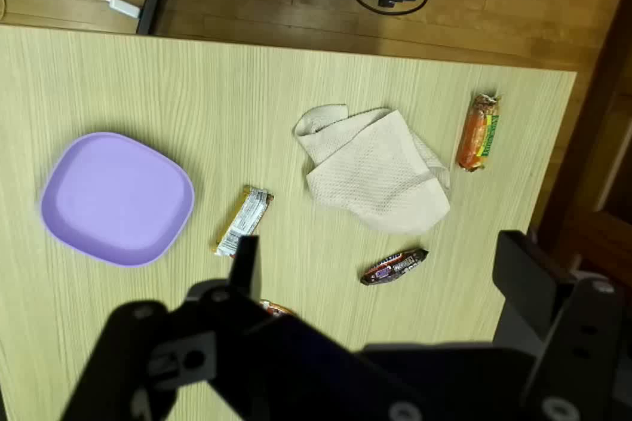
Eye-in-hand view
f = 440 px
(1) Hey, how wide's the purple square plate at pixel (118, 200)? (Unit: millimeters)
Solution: Roughly 186 millimeters
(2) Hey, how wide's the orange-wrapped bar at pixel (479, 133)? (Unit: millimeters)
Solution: Roughly 47 millimeters
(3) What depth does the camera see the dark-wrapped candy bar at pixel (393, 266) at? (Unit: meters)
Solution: Roughly 0.759 meters
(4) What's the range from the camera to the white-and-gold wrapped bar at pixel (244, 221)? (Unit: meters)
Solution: Roughly 0.656 meters
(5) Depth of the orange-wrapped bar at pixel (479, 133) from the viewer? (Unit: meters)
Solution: Roughly 0.678 meters
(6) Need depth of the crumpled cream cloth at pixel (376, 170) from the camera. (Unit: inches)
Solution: Roughly 26.6 inches
